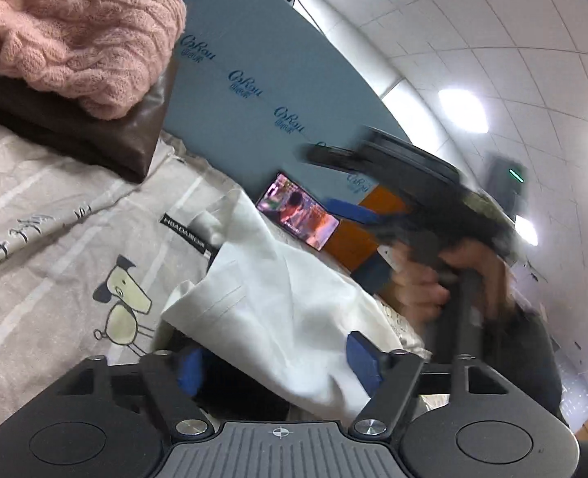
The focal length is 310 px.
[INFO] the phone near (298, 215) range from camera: 514mm.
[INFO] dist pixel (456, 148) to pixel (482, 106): 1651mm.
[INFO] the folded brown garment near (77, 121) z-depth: 170mm.
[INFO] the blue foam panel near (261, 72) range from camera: 388mm.
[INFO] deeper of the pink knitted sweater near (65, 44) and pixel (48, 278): The pink knitted sweater near (65, 44).
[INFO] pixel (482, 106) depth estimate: 2689mm.
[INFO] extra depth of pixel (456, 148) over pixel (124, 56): 4094mm.
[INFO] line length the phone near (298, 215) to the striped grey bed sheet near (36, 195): 415mm.
